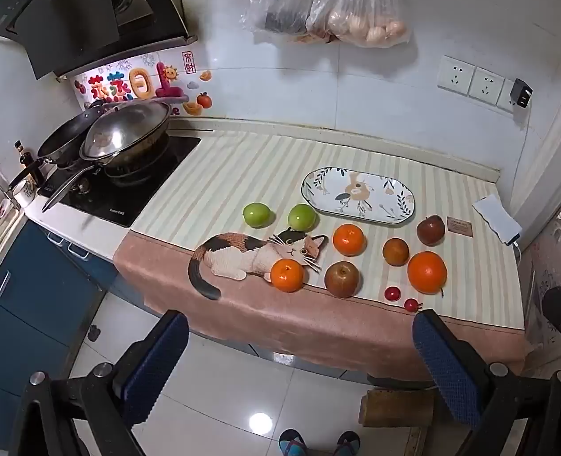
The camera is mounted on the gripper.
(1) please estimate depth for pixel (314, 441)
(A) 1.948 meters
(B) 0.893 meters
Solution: (B)
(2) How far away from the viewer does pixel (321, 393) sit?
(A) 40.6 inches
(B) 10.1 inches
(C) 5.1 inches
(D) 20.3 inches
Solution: (A)
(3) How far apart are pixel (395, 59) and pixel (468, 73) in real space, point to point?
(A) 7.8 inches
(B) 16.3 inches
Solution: (A)
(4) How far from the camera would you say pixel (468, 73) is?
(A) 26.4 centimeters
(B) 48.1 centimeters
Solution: (B)
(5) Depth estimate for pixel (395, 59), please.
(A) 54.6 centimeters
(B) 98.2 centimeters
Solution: (A)
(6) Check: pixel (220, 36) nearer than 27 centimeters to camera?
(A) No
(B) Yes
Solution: (A)
